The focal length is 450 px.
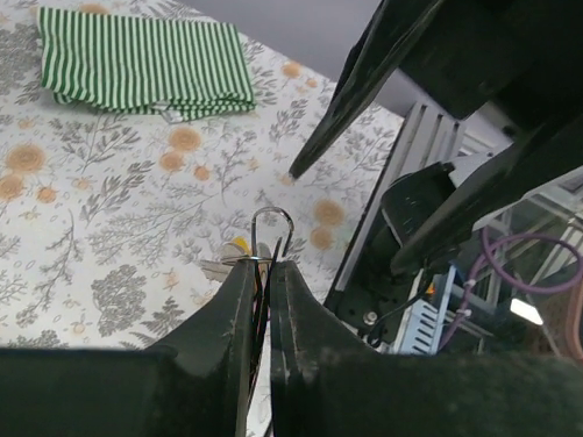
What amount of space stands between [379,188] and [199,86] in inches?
10.94

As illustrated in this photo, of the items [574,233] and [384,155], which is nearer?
[384,155]

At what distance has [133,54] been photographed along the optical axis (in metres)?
0.61

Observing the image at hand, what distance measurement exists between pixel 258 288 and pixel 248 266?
1.2 centimetres

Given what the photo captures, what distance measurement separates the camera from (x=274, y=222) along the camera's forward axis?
1.769 feet

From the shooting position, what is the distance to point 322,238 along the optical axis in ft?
1.79

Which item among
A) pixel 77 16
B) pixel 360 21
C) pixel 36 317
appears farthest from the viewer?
pixel 360 21

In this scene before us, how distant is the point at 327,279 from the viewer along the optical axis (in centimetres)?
51.9

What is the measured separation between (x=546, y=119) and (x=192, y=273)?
1.251 feet

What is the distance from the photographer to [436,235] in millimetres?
168

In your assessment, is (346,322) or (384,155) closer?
(346,322)

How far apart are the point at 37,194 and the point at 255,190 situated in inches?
9.58

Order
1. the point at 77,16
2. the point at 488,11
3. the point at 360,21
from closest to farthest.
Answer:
the point at 488,11 < the point at 77,16 < the point at 360,21

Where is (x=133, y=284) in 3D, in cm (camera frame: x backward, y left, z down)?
(-45.1, 16.0, 6.6)

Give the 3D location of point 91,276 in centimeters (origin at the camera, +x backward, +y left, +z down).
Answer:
(-44.3, 20.0, 5.8)

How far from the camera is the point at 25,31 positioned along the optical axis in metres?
0.59

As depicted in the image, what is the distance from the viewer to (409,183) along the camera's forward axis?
442 millimetres

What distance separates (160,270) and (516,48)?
1.289 feet

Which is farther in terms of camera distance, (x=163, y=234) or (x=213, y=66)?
(x=213, y=66)

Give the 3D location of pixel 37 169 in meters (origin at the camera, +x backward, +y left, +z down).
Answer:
(-0.488, 0.282, -0.055)

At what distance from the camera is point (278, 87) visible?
670 millimetres

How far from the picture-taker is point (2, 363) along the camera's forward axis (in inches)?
1.27

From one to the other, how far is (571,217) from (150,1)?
73.9 centimetres
